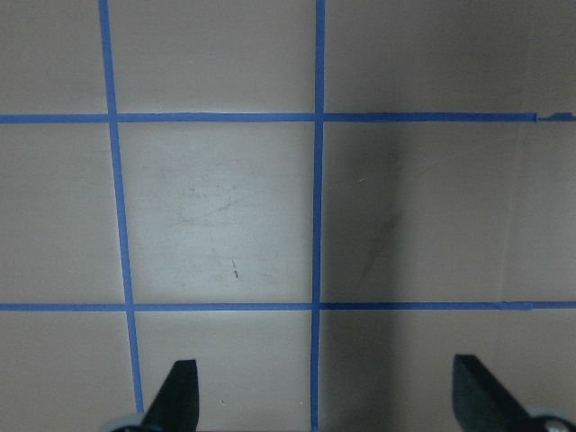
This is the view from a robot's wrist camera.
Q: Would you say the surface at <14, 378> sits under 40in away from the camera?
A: yes
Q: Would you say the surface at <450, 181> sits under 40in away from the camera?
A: yes
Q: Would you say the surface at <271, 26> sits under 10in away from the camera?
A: no
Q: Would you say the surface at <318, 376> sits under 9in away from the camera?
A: no
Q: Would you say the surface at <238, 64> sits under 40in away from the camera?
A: yes
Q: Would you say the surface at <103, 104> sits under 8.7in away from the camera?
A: no
